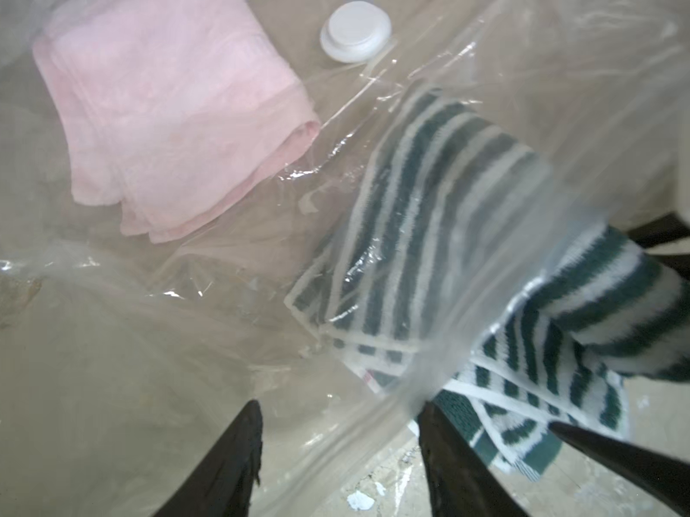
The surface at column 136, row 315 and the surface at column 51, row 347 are 0.074 metres apart.
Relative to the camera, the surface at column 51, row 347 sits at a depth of 0.229 metres.
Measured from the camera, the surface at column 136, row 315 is 0.227 metres away.
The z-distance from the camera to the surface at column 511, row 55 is 0.230 metres.
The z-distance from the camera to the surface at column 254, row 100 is 0.218 metres.
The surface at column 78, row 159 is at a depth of 0.220 metres.
